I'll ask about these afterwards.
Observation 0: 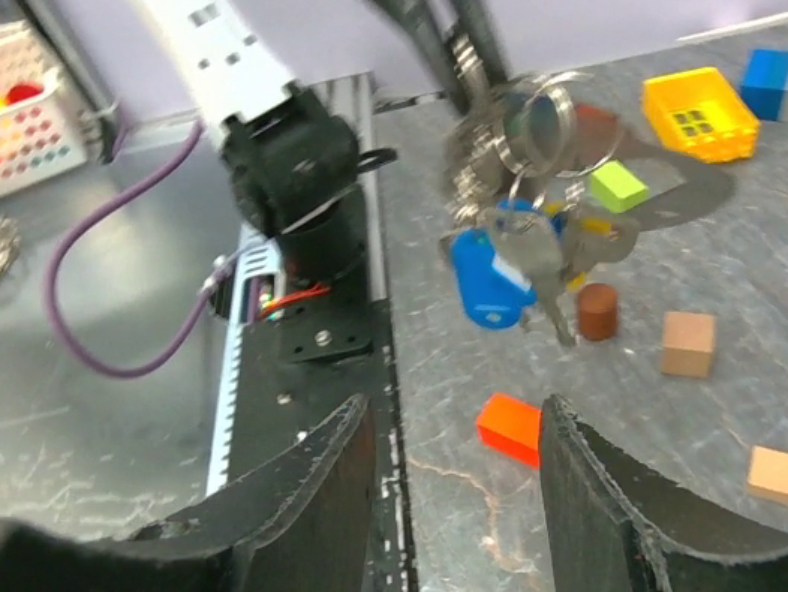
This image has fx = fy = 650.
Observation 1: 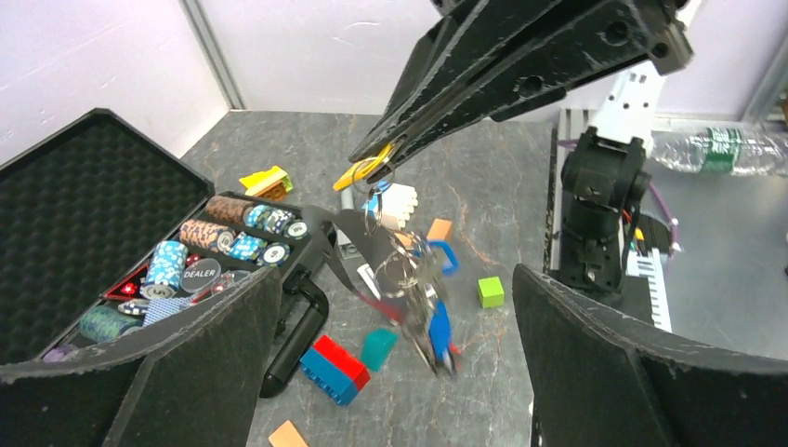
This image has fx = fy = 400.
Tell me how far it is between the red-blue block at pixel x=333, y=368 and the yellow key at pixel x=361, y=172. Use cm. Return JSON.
{"result_cm": 30}
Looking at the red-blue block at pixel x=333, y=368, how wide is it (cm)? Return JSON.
{"result_cm": 5}
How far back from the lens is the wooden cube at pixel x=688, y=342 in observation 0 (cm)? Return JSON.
{"result_cm": 41}
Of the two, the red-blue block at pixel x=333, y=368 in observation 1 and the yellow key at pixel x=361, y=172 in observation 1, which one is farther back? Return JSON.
{"result": "red-blue block"}
